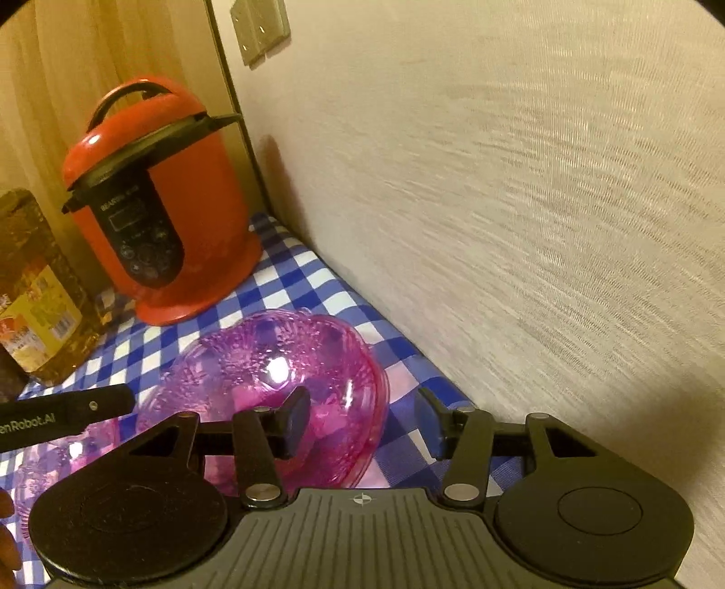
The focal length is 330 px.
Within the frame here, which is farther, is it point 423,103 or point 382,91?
point 382,91

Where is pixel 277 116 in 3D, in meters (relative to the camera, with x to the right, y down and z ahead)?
(-0.092, -0.218, 0.321)

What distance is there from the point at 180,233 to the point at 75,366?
0.878ft

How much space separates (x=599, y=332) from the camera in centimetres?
10.8

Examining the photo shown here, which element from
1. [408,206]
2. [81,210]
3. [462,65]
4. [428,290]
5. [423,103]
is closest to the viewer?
[462,65]

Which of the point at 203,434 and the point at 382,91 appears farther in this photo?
the point at 382,91

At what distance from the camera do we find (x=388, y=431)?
8.74 inches

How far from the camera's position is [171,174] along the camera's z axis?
0.275 metres

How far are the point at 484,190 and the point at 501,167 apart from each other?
1.6 centimetres

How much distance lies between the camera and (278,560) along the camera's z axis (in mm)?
40

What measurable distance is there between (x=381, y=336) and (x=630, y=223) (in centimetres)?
22.5

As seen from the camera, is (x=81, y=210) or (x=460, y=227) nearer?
(x=460, y=227)

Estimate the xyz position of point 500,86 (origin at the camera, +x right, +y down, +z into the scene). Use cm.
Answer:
(5.0, -8.1, 9.3)

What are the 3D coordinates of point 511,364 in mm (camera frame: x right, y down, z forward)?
(82, 27, 171)

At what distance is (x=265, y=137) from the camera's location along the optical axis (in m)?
0.400

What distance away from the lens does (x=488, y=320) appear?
17.4cm

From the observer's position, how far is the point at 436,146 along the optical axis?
143mm

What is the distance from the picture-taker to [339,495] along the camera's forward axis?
0.188ft

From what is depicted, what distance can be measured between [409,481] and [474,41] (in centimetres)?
22.7

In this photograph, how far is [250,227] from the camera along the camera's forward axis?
20.35 inches

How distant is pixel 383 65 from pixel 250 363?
22.4cm

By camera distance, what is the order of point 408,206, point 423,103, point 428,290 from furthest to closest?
1. point 428,290
2. point 408,206
3. point 423,103

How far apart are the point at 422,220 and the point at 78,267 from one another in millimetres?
572
